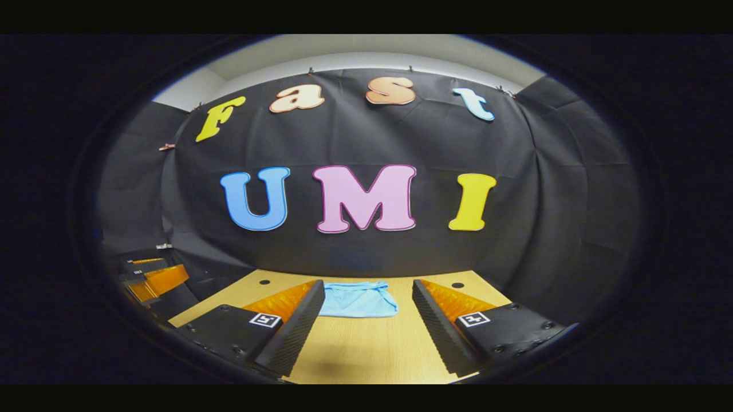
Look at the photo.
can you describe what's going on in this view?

a gripper with two dark jaws is held over a light wooden table, with a piece of folded fabric lying between them. behind the table hangs a dark cloth backdrop decorated with big colourful letters. the whole view has a rounded fisheye look with black around the edges.

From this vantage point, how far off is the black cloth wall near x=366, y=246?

0.72m

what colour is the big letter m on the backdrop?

pink

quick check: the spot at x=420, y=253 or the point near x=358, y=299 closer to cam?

The point near x=358, y=299

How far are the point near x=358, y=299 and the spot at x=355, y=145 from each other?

0.68m

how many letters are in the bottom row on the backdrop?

three

